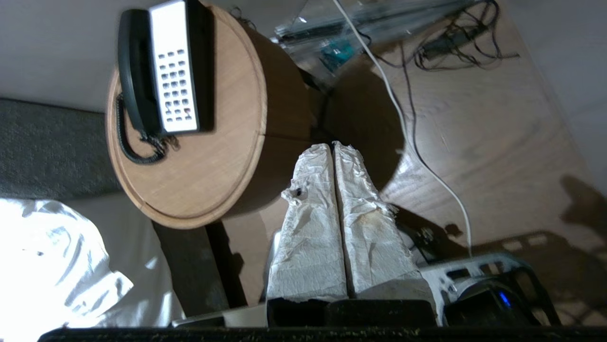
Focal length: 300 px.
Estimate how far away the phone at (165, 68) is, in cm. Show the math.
Actual span ≈ 16.8 cm
Opposite edges: (119, 69), (214, 67)
Span in the image = √((214 - 119)² + (69 - 67)²) = 95 px
Depth = focal length · actual span / span in the image = 300 · 16.8 / 95 = 53.1 cm
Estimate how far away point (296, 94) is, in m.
0.54
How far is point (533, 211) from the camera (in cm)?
79.4
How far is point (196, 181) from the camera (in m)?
0.55
